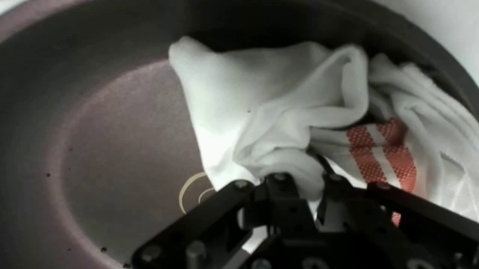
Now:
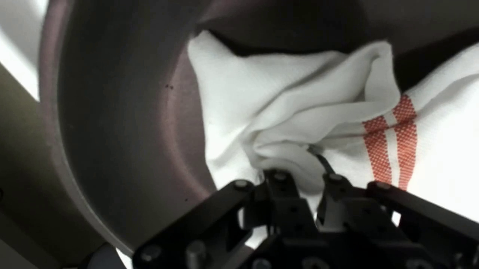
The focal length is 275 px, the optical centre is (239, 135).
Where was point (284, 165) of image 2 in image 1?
moved
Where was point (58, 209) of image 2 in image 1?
out of view
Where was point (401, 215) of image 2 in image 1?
on the gripper
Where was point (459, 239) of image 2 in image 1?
on the gripper
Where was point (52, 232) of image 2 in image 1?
out of view
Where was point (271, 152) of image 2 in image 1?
moved
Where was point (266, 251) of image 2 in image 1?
on the gripper
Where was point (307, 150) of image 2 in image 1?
moved
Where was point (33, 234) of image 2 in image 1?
out of view
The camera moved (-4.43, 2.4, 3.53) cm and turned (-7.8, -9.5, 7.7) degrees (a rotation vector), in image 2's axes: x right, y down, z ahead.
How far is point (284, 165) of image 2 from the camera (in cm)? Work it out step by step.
Match in image 1: it moved, so can't triangulate
Estimated depth ≈ 14.2 cm
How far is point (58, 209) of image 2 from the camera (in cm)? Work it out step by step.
Match in image 1: out of view, so can't triangulate
Estimated depth ≈ 169.9 cm
